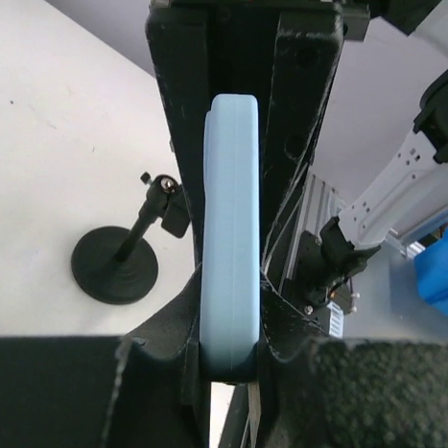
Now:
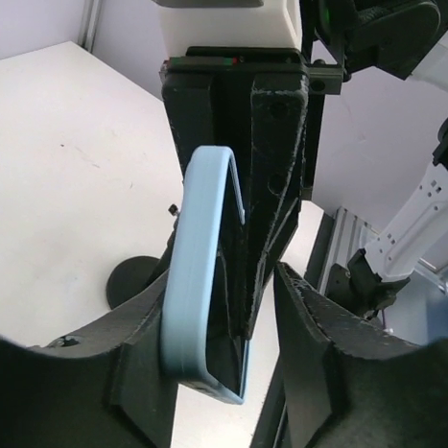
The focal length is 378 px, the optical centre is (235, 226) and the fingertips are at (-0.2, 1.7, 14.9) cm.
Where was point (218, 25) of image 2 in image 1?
out of view
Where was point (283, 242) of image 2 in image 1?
[289, 212]
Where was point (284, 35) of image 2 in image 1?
out of view
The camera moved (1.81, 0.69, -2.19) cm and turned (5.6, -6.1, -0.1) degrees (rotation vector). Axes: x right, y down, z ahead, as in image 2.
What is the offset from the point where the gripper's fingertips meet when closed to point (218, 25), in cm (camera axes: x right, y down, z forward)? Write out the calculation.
In image 1: out of view, so can't triangulate
Depth by eye: about 14.4 cm
Right of the camera: about -0.7 cm
Down from the camera: about -7.8 cm
Offset = (right, down, depth) - fingertips = (-0.7, -7.8, 14.4) - (-0.2, 1.7, 14.9) = (-0.5, -9.5, -0.5) cm
Would closing now pinch that exact spot? no
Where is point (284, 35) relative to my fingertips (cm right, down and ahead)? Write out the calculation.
In image 1: out of view, so can't triangulate
Depth by eye: about 14.4 cm
Right of the camera = (x - centre x) * depth / focal length = (284 - 235) * 14.4 / 378 = 1.9 cm
Down from the camera = (y - centre y) * depth / focal length = (35 - 226) * 14.4 / 378 = -7.3 cm
Offset = (right, down, depth) - fingertips = (1.9, -7.3, 14.4) - (-0.2, 1.7, 14.9) = (2.1, -9.0, -0.5) cm
Would closing now pinch that exact spot? no
